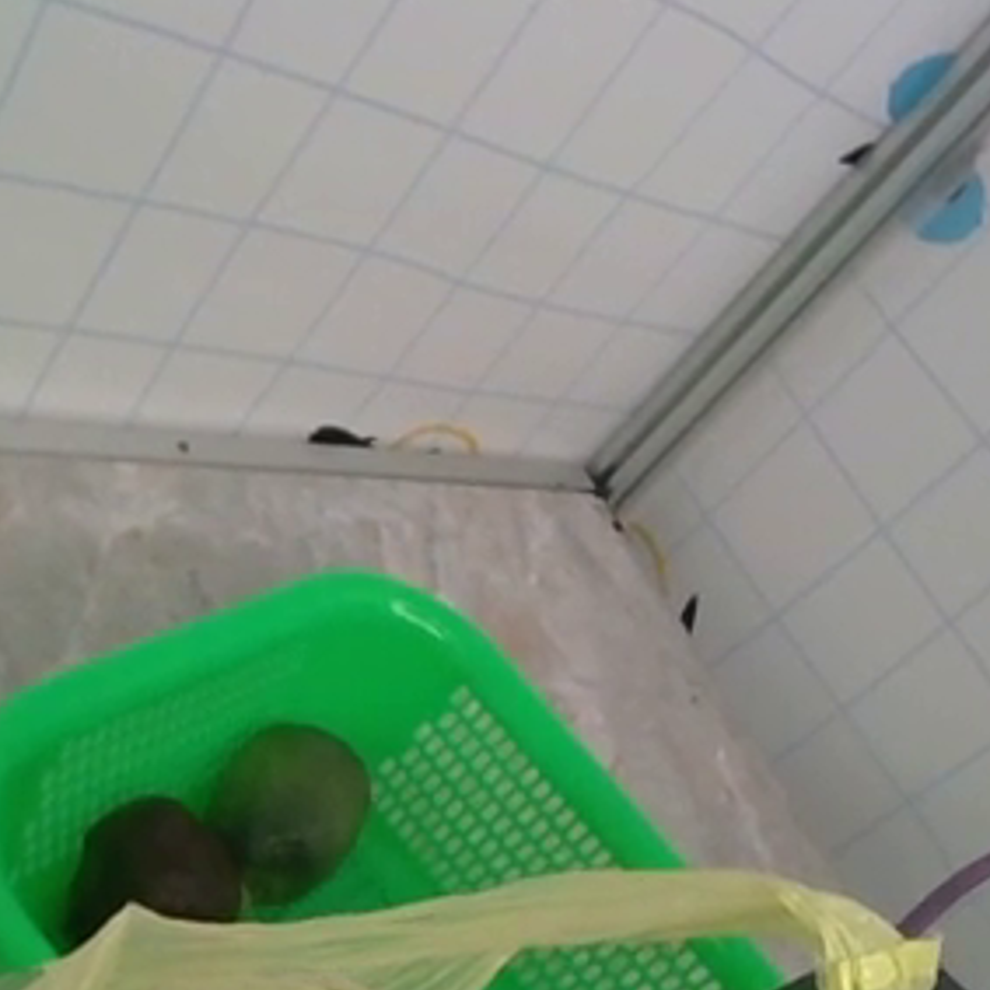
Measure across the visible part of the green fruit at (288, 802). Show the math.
True span ≈ 5.9 cm
Opposite edges: (249, 743), (334, 871)
Span in pixels = sqrt((334 - 249)^2 + (871 - 743)^2) = 154 px
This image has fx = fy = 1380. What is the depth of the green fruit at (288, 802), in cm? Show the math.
Depth = focal length * true span / span in pixels = 1380 * 5.9 / 154 = 52.9 cm
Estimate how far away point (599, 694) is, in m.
0.77
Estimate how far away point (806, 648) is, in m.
0.89
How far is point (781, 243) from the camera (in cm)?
85.5
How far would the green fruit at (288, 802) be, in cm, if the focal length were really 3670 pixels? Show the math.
Depth = focal length * true span / span in pixels = 3670 * 5.9 / 154 = 140.6 cm
